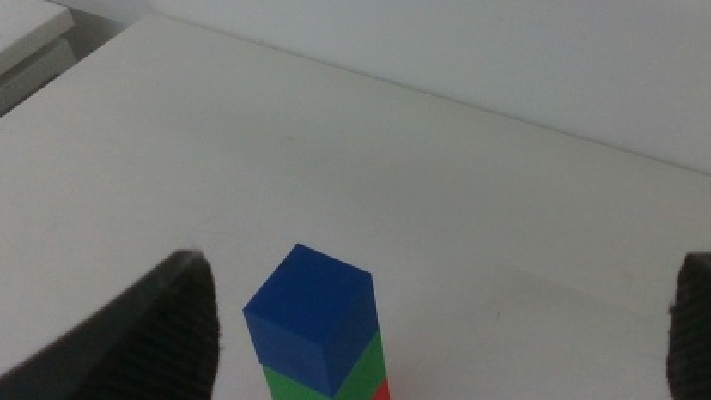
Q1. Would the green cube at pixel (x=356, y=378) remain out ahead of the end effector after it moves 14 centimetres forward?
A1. yes

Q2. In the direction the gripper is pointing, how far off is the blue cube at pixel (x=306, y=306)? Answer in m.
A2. 0.228 metres from the fingertips.

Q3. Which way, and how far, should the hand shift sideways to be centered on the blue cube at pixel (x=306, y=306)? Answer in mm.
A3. Just about 57 millimetres left.

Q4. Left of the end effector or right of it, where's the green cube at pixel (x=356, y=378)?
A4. Going by the photo, left.

